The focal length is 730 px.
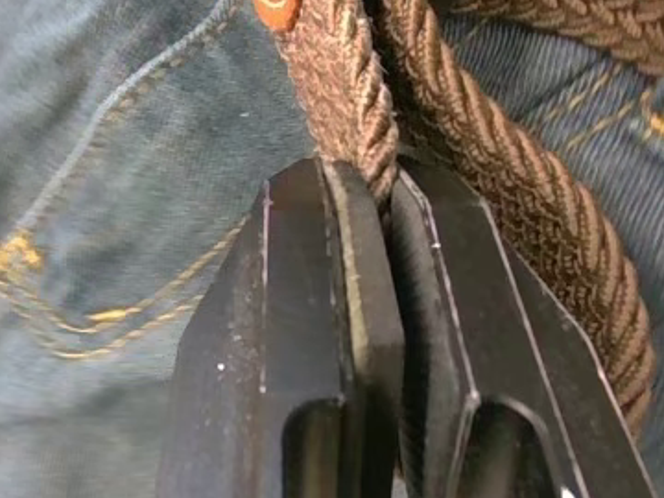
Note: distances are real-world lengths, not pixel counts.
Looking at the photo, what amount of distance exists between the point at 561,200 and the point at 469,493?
0.124 ft

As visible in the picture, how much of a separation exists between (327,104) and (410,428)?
1.57 inches

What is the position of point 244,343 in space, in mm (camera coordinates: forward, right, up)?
(63, -8, -8)

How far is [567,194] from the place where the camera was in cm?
8.6

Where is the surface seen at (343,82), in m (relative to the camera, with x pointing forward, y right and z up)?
(0.082, 0.001, 0.019)

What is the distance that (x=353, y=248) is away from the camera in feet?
0.231

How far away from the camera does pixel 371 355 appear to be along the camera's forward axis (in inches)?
2.50

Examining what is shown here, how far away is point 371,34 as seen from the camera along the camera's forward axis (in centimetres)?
8.8

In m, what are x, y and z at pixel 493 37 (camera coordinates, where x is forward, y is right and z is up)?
(0.106, 0.024, 0.031)

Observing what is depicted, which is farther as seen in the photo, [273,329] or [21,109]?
[21,109]

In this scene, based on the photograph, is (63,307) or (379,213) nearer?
(379,213)

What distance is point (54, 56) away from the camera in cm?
11.8

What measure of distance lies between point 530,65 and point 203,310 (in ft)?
0.219

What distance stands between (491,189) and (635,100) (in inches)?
1.21

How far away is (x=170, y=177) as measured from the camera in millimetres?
115

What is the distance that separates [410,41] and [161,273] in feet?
0.192

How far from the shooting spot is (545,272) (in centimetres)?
9.1

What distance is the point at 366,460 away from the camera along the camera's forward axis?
0.067m

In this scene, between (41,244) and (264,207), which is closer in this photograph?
(264,207)

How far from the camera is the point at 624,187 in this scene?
10.5cm
